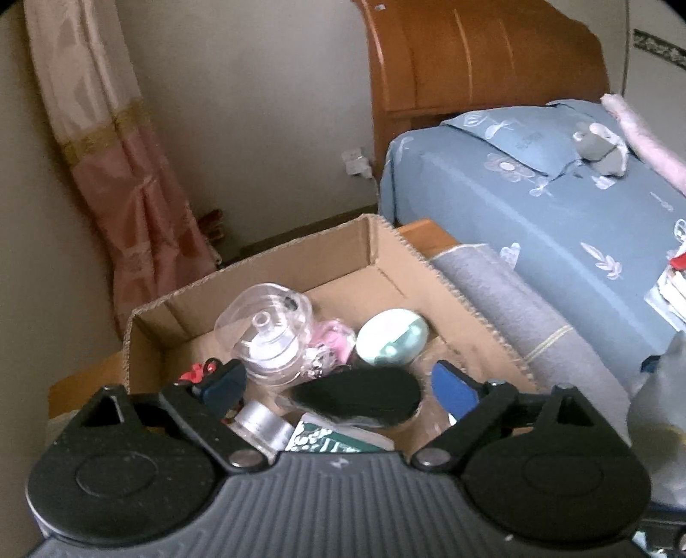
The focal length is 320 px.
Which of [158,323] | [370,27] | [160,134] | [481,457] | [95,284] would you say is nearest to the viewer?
[481,457]

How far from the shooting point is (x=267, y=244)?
1.200 m

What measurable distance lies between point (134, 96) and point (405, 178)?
79.8 cm

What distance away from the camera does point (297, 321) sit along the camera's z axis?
0.802 feet

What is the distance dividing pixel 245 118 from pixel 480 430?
3.448 ft

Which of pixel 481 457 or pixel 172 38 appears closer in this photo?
pixel 481 457

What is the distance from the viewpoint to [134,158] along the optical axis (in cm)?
55.5

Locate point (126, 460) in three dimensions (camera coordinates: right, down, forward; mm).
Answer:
(-46, 37, 50)

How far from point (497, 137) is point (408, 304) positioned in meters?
0.785

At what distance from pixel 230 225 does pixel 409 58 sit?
842 millimetres

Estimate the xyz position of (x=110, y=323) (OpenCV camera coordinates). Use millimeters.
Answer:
(-537, 83, 604)

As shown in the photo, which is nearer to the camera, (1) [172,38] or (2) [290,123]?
(1) [172,38]

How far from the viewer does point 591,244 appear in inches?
19.96

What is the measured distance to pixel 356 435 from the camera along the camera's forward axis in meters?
0.173

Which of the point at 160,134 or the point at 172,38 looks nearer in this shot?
the point at 172,38

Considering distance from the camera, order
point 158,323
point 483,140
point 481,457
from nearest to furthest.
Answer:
point 481,457, point 158,323, point 483,140

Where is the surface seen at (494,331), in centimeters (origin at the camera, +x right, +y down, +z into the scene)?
(10.0, 2.8, 18.9)

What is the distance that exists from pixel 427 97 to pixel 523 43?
0.617m

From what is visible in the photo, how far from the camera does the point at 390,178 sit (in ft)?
3.288

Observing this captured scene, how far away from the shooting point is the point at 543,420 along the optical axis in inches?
2.66

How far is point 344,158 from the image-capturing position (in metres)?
1.130

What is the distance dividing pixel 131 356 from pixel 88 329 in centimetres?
45.1

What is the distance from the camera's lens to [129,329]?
227 millimetres
